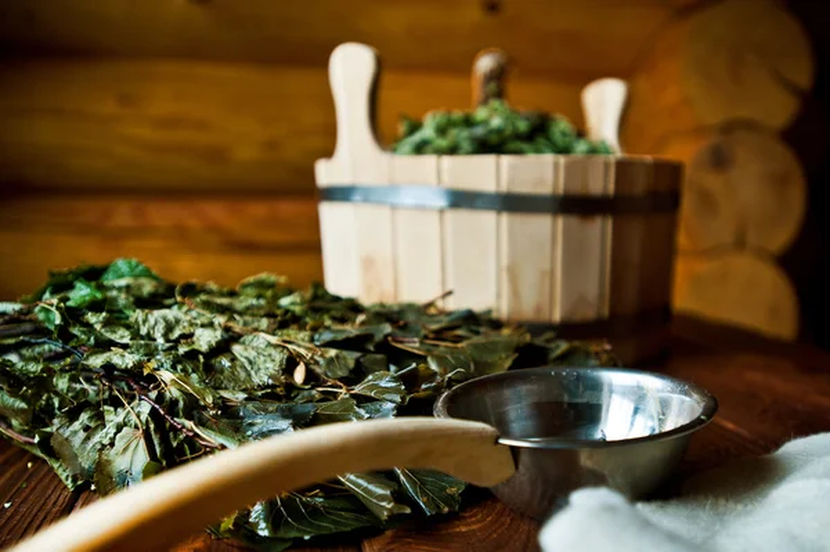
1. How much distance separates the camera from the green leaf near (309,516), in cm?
45.9
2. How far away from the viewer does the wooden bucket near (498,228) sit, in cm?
70.0
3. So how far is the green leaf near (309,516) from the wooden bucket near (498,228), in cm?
31.5
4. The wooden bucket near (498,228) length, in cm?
30.0
